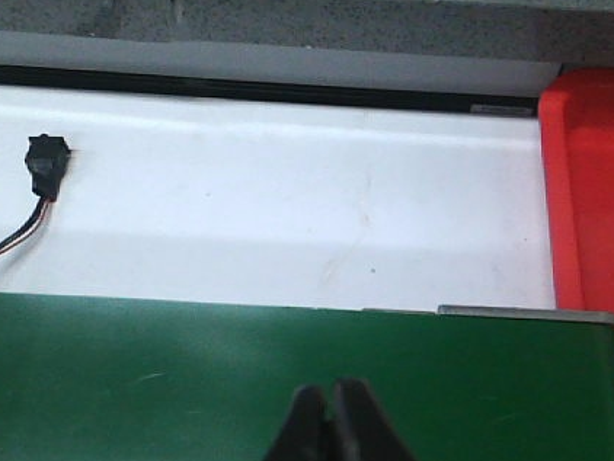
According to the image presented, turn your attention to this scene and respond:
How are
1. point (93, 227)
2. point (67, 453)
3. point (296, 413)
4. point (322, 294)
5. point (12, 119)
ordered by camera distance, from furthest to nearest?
point (12, 119) → point (93, 227) → point (322, 294) → point (67, 453) → point (296, 413)

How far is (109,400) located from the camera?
0.953ft

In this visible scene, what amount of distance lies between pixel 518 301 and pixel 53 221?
26.5 cm

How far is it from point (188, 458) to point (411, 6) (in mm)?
247

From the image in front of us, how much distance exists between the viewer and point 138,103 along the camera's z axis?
0.462 meters

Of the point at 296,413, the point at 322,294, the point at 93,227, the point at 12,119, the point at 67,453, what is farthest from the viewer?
the point at 12,119

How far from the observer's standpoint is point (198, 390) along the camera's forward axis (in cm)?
29.1

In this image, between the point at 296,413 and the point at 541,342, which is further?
the point at 541,342

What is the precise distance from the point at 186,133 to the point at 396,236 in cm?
14.7

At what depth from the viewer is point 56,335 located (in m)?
0.306

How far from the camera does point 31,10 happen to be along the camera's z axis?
1.320 ft

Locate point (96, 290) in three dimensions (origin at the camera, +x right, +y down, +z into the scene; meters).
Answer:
(-0.114, 0.033, 0.393)

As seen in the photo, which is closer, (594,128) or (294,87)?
(594,128)

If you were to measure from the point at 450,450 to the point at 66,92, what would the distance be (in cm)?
33.4

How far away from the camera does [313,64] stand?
17.16 inches

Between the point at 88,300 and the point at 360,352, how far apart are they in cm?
12.0

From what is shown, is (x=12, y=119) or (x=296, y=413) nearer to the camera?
(x=296, y=413)

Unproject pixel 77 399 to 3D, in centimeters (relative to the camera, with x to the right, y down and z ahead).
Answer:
(-9.2, 6.8, 29.1)

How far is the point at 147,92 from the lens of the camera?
46.7cm

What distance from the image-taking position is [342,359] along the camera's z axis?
29.5 centimetres

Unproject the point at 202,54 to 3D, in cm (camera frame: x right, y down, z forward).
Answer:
(-6.3, -10.6, 43.7)

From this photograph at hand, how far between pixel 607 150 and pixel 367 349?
8.95 inches

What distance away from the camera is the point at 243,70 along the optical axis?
1.476ft
